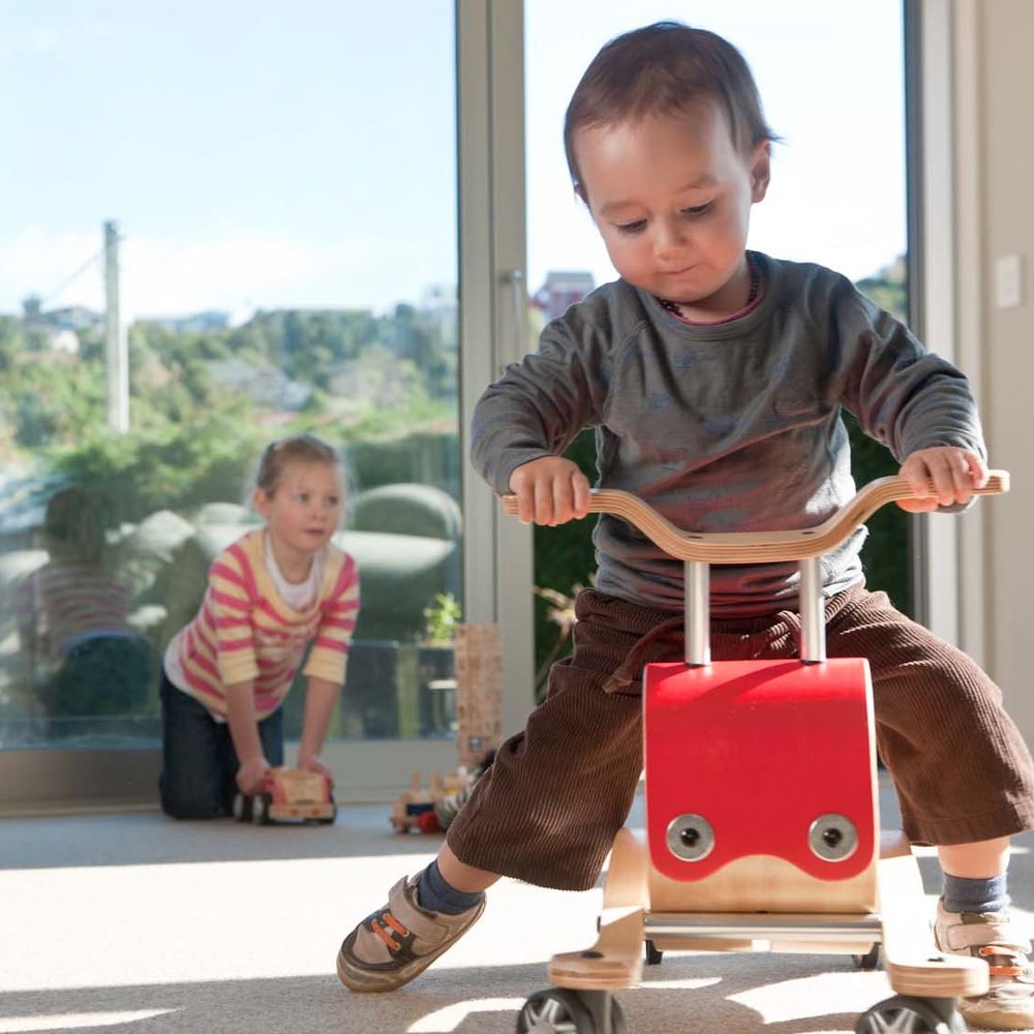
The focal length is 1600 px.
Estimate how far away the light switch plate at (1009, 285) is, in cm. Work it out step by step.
Opposite edges: (1008, 255), (1008, 309)
Physical size ≈ 10.8 cm
Size in pixels = 309 - 255 = 54 px
Depth = focal length · physical size / size in pixels = 1600 · 10.8 / 54 = 320.0 cm
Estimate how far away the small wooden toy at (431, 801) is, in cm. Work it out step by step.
Opposite edges: (458, 769), (411, 834)
Physical size ≈ 12.9 cm
Size in pixels = √((458 - 411)² + (834 - 769)²) = 80 px
Depth = focal length · physical size / size in pixels = 1600 · 12.9 / 80 = 258.0 cm
